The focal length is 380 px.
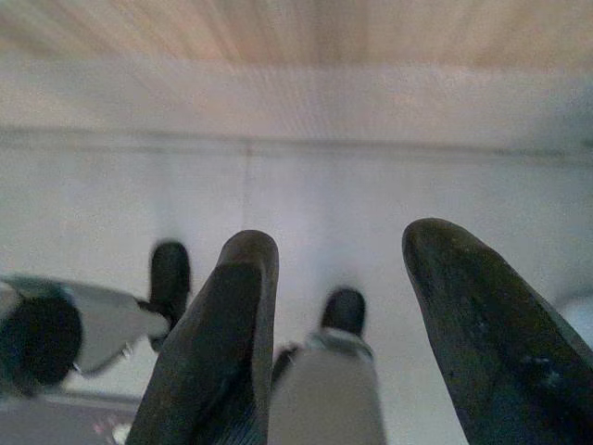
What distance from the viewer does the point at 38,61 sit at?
39.9 centimetres

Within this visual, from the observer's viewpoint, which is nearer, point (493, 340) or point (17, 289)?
point (493, 340)

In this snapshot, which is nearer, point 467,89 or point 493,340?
point 493,340

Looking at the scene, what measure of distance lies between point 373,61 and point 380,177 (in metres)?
0.307

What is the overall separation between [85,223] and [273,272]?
705 mm

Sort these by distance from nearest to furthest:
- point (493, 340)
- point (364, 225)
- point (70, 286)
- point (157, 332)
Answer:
point (493, 340)
point (70, 286)
point (157, 332)
point (364, 225)

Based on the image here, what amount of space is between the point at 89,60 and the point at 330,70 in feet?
0.826

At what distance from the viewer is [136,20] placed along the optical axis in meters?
0.307

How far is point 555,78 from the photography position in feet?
1.143

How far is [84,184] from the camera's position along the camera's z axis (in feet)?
2.244

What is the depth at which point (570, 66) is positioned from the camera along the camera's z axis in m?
0.327

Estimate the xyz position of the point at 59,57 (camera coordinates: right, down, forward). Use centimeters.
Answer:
(-24.6, -16.5, 38.3)

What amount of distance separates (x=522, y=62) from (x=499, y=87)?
4.4 cm

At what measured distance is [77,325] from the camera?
0.380 metres

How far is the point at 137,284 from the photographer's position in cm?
67.1

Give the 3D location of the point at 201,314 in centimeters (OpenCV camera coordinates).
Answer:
(-1.7, 1.7, 6.5)

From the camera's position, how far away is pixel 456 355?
0.243 feet

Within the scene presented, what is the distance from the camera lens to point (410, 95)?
0.401 meters

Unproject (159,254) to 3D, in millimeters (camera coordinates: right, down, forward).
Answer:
(-232, 65, 628)

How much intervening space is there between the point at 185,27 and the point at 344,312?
1.486 feet

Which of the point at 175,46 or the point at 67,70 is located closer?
the point at 175,46

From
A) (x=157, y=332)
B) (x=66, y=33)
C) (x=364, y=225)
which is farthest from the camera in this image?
(x=364, y=225)

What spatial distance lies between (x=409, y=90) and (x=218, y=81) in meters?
0.204
